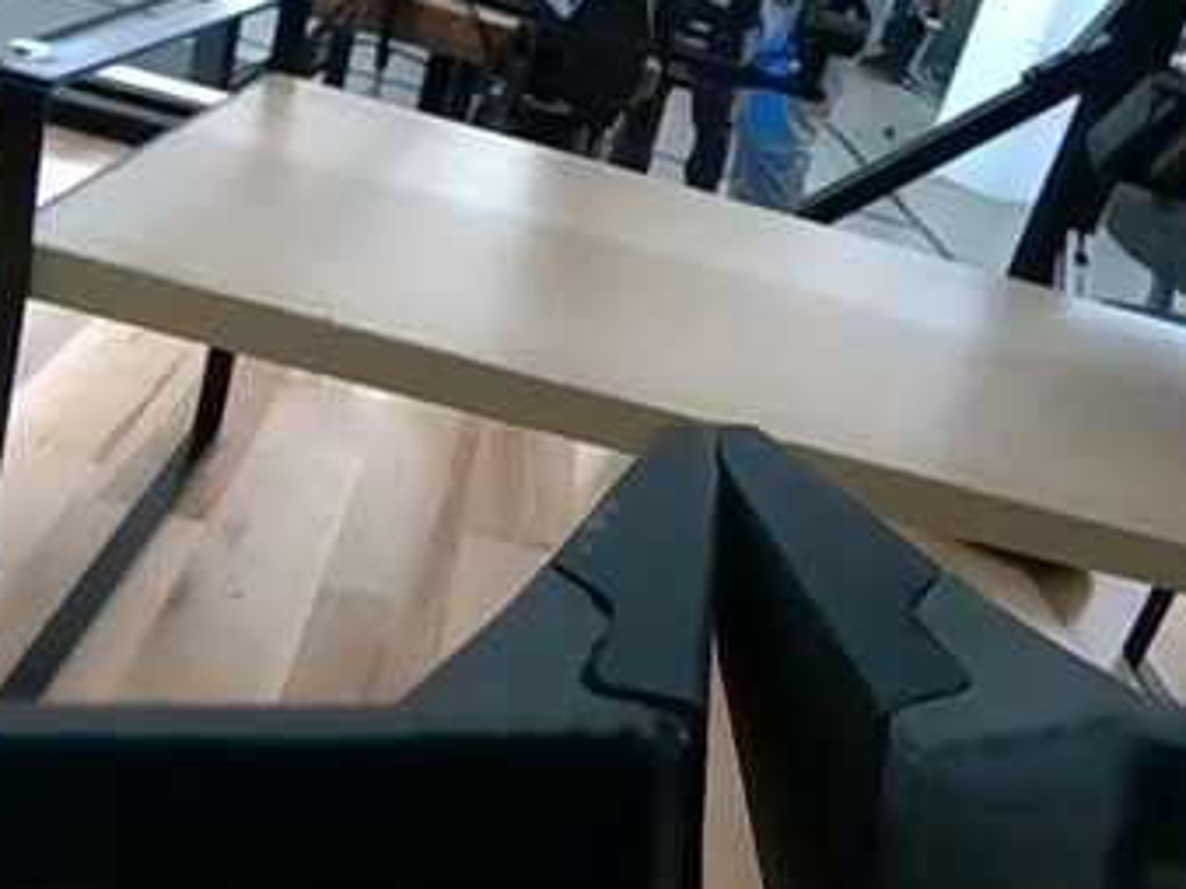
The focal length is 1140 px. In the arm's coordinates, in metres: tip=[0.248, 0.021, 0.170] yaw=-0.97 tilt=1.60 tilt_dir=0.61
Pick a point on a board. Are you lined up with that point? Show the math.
Board: at (655, 313)
Going straight down, the gripper lands: below the picture
Error right in the picture ≈ 0.009 m
Error up in the picture ≈ 0.178 m
Picture right, in the arm's axes = (cos(yaw), sin(yaw)) = (cos(-0.97), sin(-0.97)) = (0.565, -0.825)
Picture up, in the arm's axes = (-sin(yaw), cos(yaw)) = (0.825, 0.565)
Move = error right × picture right + error up × picture up = 0.009 × (0.565, -0.825) + 0.178 × (0.825, 0.565) = (0.152, 0.093) m
Target = tip + move = (0.248, 0.021) + (0.152, 0.093) = (0.400, 0.114) m
Length of the move = √(0.152² + 0.093²) = 0.178 m
Lined up (within 0.02 m)? 0.178 ≥ 0.02, so no
